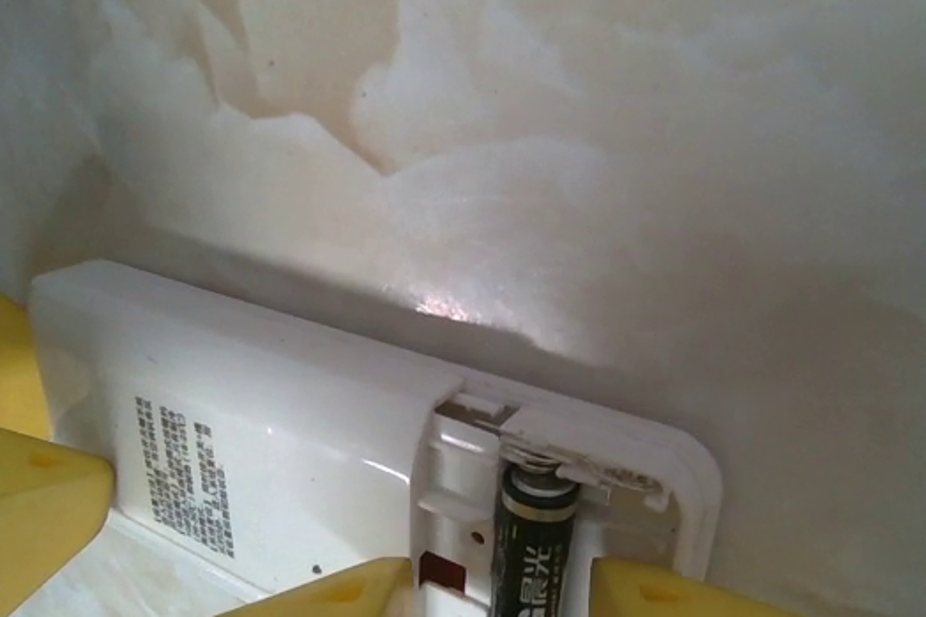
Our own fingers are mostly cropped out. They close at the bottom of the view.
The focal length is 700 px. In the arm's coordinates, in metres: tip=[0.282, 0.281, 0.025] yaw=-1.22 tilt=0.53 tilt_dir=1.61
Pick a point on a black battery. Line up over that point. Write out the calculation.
Black battery: at (531, 605)
Where the gripper would land: (503, 592)
Gap right in the picture ≈ 0.004 m
Gap up in the picture ≈ 0.000 m
Picture right, in the arm's axes = (cos(yaw), sin(yaw)) = (cos(-1.22), sin(-1.22)) = (0.344, -0.939)
Picture up, in the arm's axes = (-sin(yaw), cos(yaw)) = (0.939, 0.344)
Move = gap right · picture right + gap up · picture up = 0.004 · (0.344, -0.939) + 0.000 · (0.939, 0.344) = (0.001, -0.004) m
Goal = tip + move = (0.282, 0.281) + (0.001, -0.004) = (0.283, 0.277) m
Distance to move = √(0.001² + (-0.004)²) = 0.004 m
Lined up already (within 0.02 m)? 0.004 < 0.02, so yes
